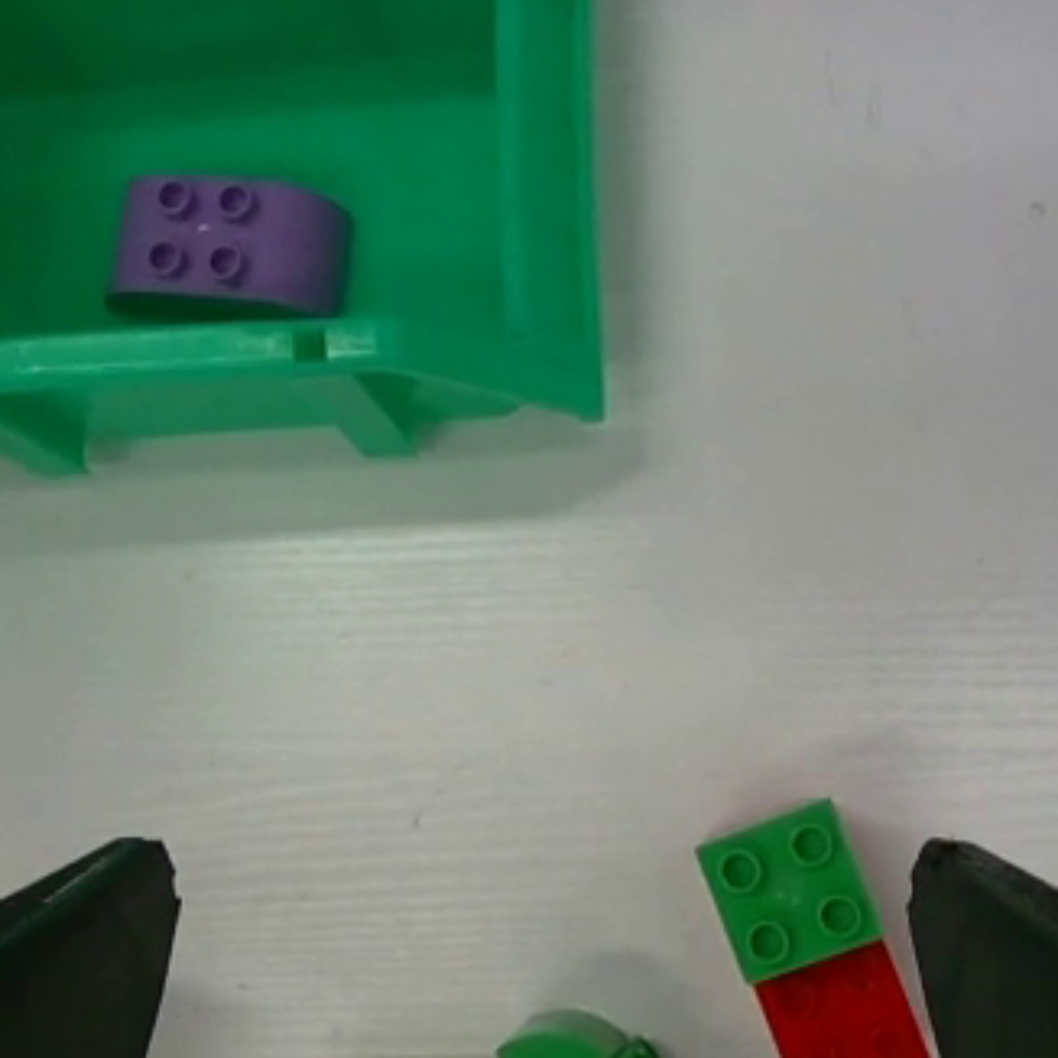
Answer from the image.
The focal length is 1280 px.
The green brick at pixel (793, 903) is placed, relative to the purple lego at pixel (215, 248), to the right in this shot.
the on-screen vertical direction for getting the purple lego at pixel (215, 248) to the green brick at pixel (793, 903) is down
